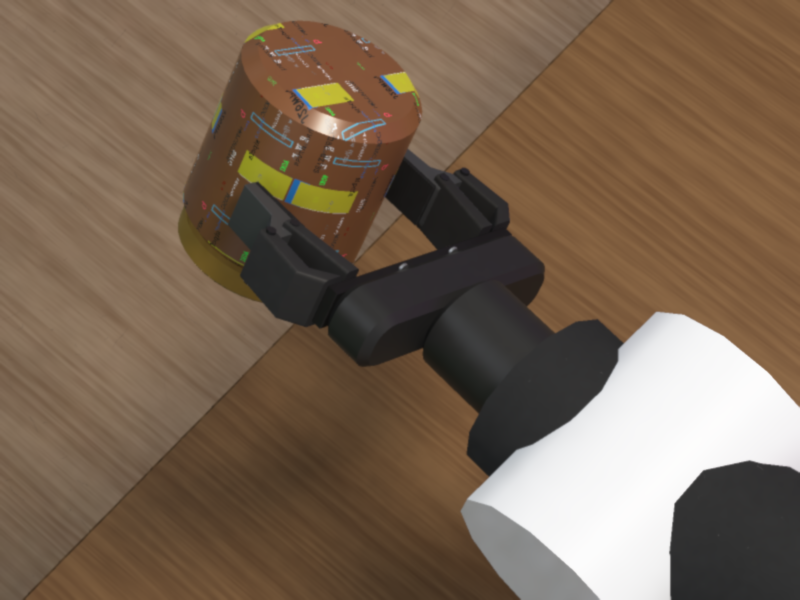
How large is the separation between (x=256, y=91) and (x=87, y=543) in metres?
0.327

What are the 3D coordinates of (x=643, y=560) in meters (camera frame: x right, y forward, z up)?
(0.099, 1.132, -0.106)

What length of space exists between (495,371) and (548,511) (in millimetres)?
89

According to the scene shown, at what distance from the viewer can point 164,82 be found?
2419 mm

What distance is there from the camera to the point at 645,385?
1162 millimetres

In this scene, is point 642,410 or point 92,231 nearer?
point 642,410

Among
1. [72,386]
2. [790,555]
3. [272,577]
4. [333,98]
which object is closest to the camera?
[790,555]

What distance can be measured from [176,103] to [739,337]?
3.356ft

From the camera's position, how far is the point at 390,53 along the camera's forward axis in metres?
2.414

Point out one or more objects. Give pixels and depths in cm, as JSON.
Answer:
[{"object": "jar", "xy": [299, 142], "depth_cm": 122.9}]

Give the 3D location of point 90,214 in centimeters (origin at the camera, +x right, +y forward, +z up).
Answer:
(-26.3, 236.8, 7.3)

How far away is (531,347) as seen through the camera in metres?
1.205

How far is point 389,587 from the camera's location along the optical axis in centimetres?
143.0

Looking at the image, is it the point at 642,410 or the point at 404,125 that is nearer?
the point at 642,410

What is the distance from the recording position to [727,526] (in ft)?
3.690

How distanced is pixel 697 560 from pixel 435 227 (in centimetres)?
24.5

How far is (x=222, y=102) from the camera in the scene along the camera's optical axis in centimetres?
126.2

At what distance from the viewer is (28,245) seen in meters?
2.360
